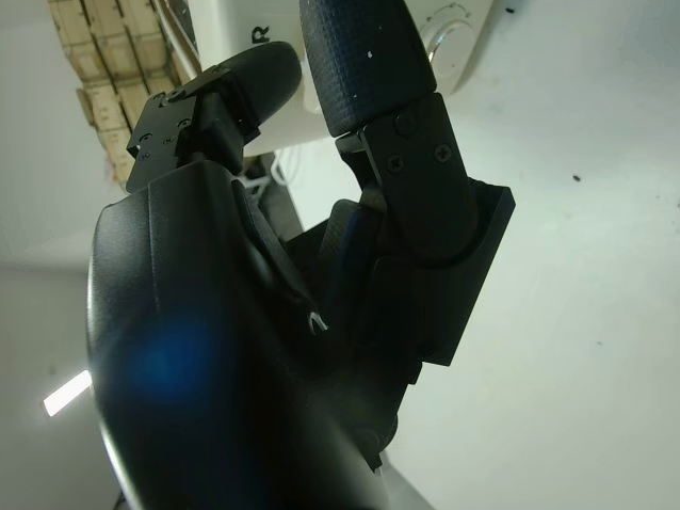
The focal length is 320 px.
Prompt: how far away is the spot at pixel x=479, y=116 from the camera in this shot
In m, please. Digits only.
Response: 0.243

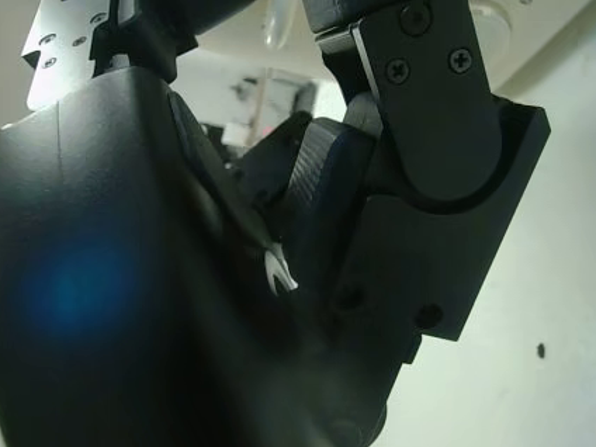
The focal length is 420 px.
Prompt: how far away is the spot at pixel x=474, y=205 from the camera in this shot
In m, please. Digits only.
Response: 0.076

